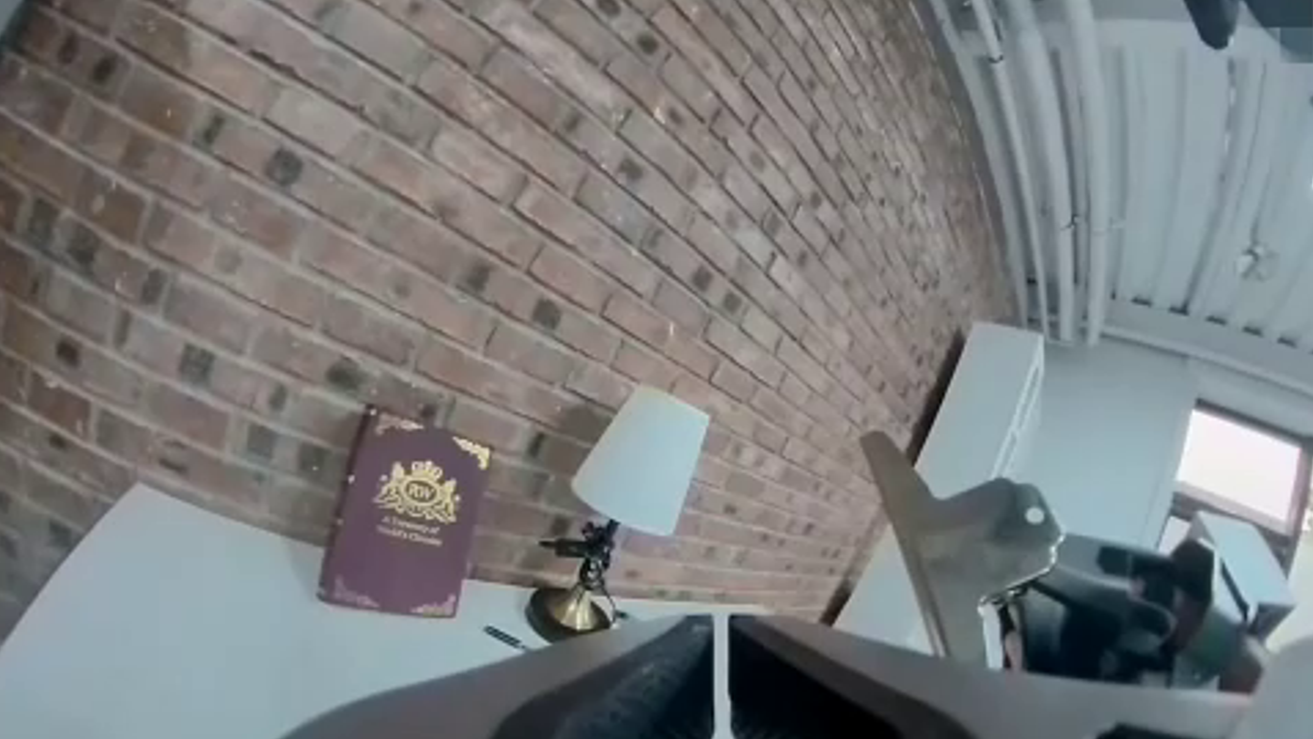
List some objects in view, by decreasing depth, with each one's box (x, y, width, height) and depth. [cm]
- white cabinet: [835, 321, 209, 330]; 124.8 cm
- table lamp: [527, 385, 182, 258]; 51.4 cm
- maroon hardcover book: [319, 407, 173, 211]; 40.2 cm

